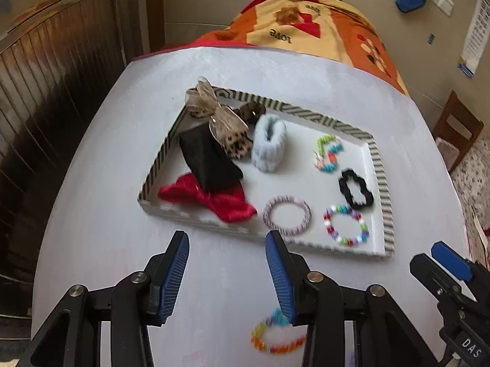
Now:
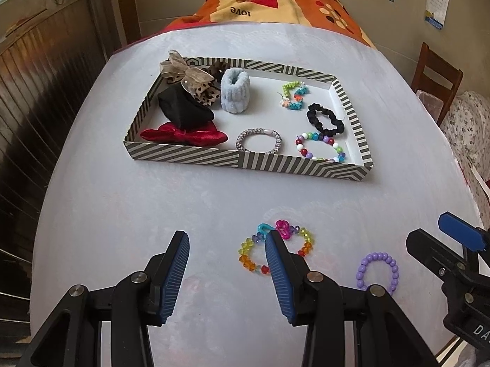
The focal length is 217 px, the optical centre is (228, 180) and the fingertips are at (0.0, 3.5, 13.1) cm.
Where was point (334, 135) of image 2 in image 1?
[362, 208]
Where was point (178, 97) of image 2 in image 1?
[205, 149]
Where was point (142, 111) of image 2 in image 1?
[161, 156]
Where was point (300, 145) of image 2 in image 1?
[328, 221]
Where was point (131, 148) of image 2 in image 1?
[145, 207]
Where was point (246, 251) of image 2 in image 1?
[258, 333]
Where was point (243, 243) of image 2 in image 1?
[256, 326]
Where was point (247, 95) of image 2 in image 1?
[282, 153]
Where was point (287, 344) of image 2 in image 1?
out of view
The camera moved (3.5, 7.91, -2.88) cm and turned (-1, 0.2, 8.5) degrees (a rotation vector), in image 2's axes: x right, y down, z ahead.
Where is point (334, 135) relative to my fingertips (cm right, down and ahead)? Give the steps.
Same point in image 1: (362, 208)
Lens distortion: too large to triangulate
Depth: about 30.2 cm
Right of the camera: about 16.6 cm
Down from the camera: about -7.0 cm
Offset = (right, down, depth) - fingertips = (16.6, -7.0, 30.2) - (0.0, 3.5, 13.1) = (16.6, -10.5, 17.1) cm
Would closing now pinch that exact spot? no
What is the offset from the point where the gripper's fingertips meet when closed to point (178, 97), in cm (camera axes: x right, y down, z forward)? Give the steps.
Same point in image 1: (205, 149)
Lens distortion: too large to triangulate
Depth: about 28.2 cm
Right of the camera: about -7.0 cm
Down from the camera: about -11.6 cm
Offset = (right, down, depth) - fingertips = (-7.0, -11.6, 28.2) - (0.0, 3.5, 13.1) = (-7.0, -15.1, 15.1) cm
Would closing now pinch that exact spot? no
